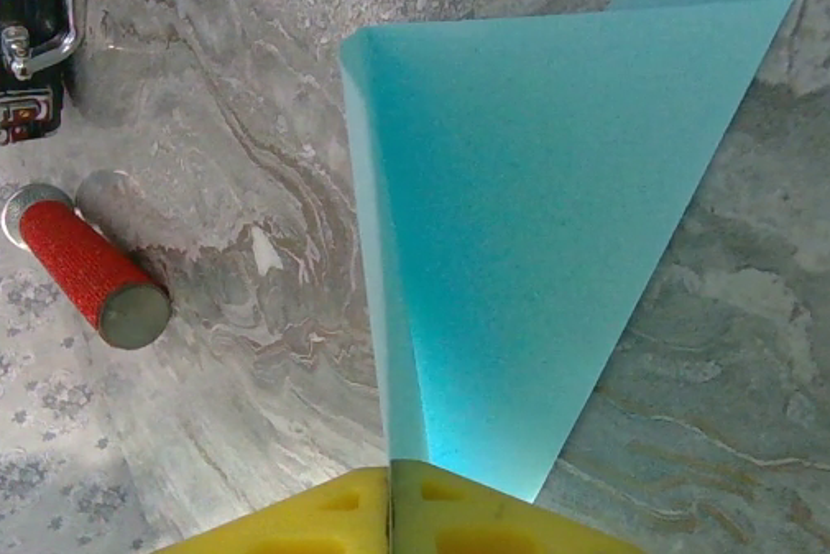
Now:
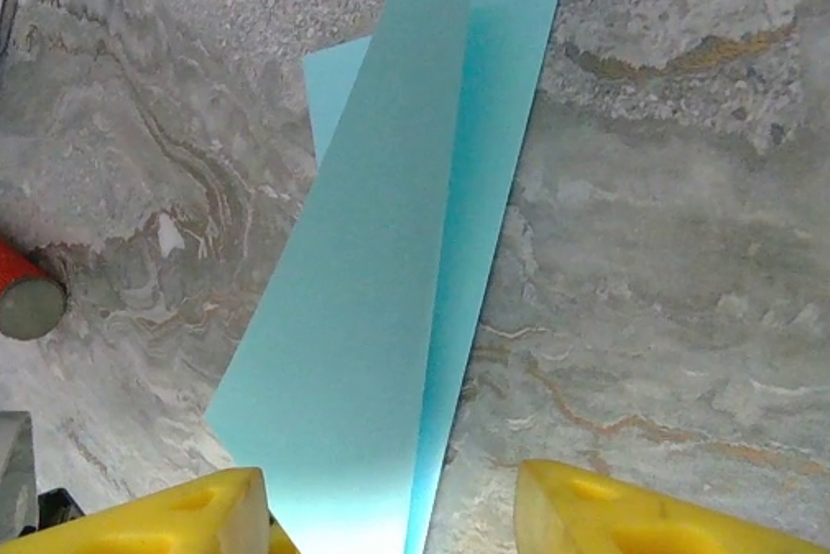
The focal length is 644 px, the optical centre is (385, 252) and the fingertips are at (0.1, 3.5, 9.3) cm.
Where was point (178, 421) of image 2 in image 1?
[293, 452]
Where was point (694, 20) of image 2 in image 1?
out of view
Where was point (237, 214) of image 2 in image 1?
[340, 237]
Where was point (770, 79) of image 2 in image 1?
out of view
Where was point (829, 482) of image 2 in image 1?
out of view
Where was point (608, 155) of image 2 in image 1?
out of view
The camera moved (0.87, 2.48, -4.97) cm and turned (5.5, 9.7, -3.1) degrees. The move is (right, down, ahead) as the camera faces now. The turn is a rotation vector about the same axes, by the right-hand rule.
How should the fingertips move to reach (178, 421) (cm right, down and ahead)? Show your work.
In image 1: (293, 452)
Lens distortion: small
Without the rotation = (293, 452) rotated by (-5.5, -9.7, 3.1) degrees = (159, 524)
Disparity in y = 524 − 421 = 103 px
Pixels from centre = 524 − 252 = 272 px
Depth = (focal length × move down − pixels from centre × move ahead) ÷ disparity = (644 × 2.48 − 272 × (-4.97)) ÷ 103 = (1597.12 − (-1351.84)) ÷ 103 = 2948.96 ÷ 103 = 28.6 cm
Right of the camera = (x − centre x) × depth ÷ focal length = (178 − 385) × 28.6 ÷ 644 = -9.2 cm
Down from the camera = (y − centre y) × depth ÷ focal length = (421 − 252) × 28.6 ÷ 644 = 7.5 cm
Offset = (right, down, depth) − fingertips = (-9.2, 7.5, 28.6) − (0.1, 3.5, 9.3) = (-9.3, 4.0, 19.3) cm
Is that point where the fingertips would close? no
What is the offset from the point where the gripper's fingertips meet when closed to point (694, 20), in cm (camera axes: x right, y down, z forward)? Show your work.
In image 1: out of view, so can't triangulate
Estimated depth ≈ 11.1 cm
Right of the camera = (x − centre x) × depth ÷ focal length = (694 − 385) × 11.1 ÷ 644 = 5.3 cm
Down from the camera = (y − centre y) × depth ÷ focal length = (20 − 252) × 11.1 ÷ 644 = -4.0 cm
Offset = (right, down, depth) − fingertips = (5.3, -4.0, 11.1) − (0.1, 3.5, 9.3) = (5.2, -7.5, 1.8) cm
Is that point where the fingertips would close? no
